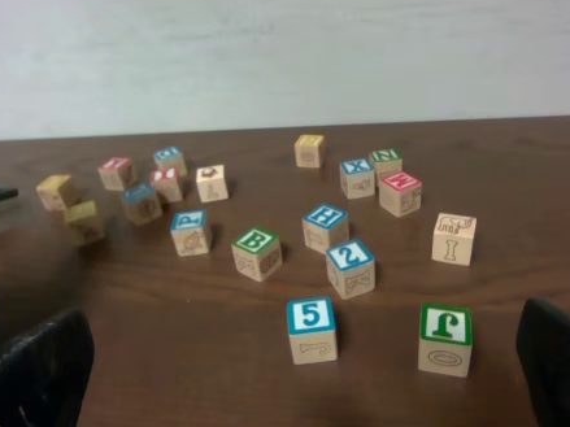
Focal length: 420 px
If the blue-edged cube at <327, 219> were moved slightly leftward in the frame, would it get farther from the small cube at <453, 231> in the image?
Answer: yes
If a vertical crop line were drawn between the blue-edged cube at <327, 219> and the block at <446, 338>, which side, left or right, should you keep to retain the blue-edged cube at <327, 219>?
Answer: left
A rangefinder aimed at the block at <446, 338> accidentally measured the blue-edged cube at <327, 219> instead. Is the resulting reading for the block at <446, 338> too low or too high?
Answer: too high
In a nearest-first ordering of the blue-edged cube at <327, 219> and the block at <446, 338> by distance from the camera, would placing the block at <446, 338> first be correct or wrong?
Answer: correct
